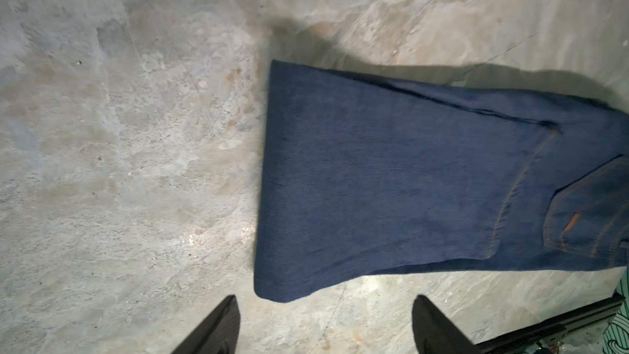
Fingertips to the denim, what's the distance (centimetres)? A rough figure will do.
About 17 cm
